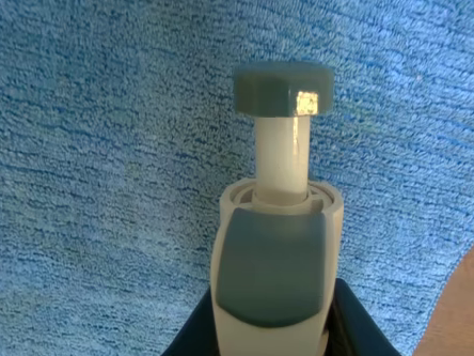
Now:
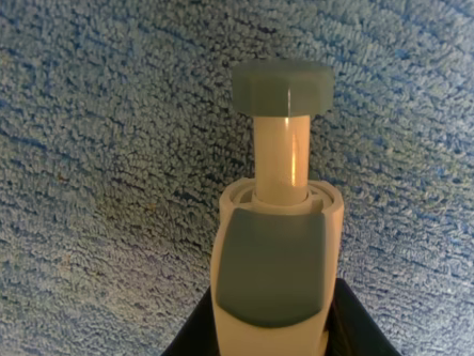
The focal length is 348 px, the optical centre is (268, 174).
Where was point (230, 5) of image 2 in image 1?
[195, 29]
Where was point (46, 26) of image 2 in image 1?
[86, 57]
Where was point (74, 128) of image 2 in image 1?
[107, 119]
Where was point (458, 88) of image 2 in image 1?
[345, 59]
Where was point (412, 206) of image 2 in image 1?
[335, 142]
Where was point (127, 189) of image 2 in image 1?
[145, 155]
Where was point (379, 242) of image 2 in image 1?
[319, 171]
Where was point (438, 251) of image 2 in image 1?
[361, 173]
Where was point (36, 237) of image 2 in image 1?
[88, 199]
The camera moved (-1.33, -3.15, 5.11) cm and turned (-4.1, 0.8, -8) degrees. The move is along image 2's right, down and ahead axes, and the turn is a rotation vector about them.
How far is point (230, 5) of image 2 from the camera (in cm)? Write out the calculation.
Match in image 1: (195, 29)
Lens distortion: small
Corrected for the turn = (195, 29) rotated by (4.1, -0.8, 8) degrees = (211, -11)
Disparity in x = 211 - 230 = -19 px
Pixels from centre = 211 - 268 = -57 px
Depth = (focal length · move right - pixels from centre · move ahead) / disparity = (348 · (-1.33) - (-57) · 5.11) / (-19) = (-462.84 - (-291.27)) / (-19) = -171.57 / (-19) = 9.0 cm
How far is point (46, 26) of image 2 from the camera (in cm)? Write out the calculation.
Match in image 1: (86, 57)
Lens distortion: small
Corrected for the turn = (86, 57) rotated by (4.1, -0.8, 8) degrees = (95, 2)
Disparity in x = 95 - 46 = 49 px
Pixels from centre = 95 - 268 = -173 px
Depth = (focal length · move right - pixels from centre · move ahead) / disparity = (348 · (-1.33) - (-173) · 5.11) / 49 = (-462.84 - (-884.03)) / 49 = 421.19 / 49 = 8.6 cm
